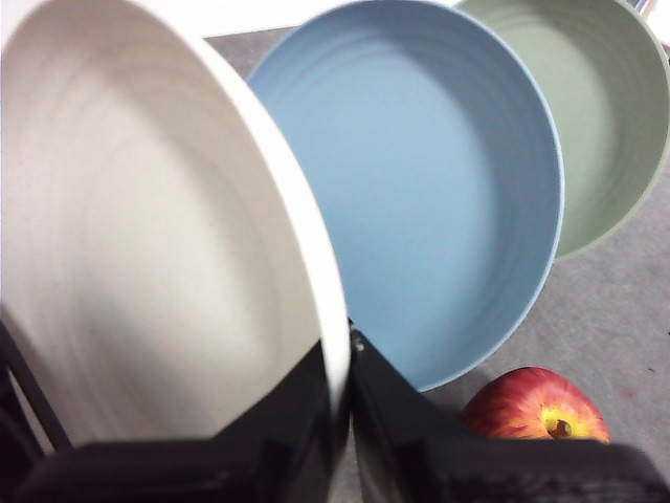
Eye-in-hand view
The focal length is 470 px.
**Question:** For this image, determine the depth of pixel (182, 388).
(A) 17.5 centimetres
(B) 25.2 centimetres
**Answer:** (A) 17.5 centimetres

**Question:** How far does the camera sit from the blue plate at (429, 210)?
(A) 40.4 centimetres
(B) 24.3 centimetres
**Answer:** (B) 24.3 centimetres

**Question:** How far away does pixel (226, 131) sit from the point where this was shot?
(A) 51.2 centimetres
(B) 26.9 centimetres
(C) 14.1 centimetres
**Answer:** (C) 14.1 centimetres

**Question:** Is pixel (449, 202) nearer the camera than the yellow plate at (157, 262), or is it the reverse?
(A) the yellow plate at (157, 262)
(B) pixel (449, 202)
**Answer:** (A) the yellow plate at (157, 262)

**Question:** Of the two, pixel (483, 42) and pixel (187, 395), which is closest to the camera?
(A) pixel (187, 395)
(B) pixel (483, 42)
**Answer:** (A) pixel (187, 395)

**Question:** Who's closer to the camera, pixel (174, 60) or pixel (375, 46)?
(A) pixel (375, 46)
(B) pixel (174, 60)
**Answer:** (B) pixel (174, 60)

